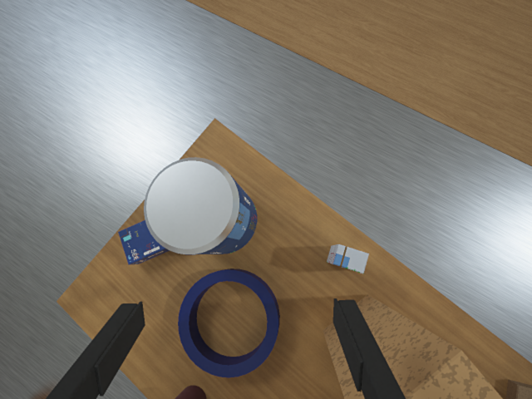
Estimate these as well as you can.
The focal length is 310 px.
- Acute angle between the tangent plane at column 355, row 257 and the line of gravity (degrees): 90
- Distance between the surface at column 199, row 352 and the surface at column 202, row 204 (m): 0.16
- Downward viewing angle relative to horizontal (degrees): 79
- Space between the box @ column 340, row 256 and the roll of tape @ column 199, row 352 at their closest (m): 0.06
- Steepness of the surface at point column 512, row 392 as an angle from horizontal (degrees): 89
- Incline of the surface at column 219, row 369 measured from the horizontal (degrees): 1
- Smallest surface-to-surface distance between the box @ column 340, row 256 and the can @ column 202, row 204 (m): 0.08
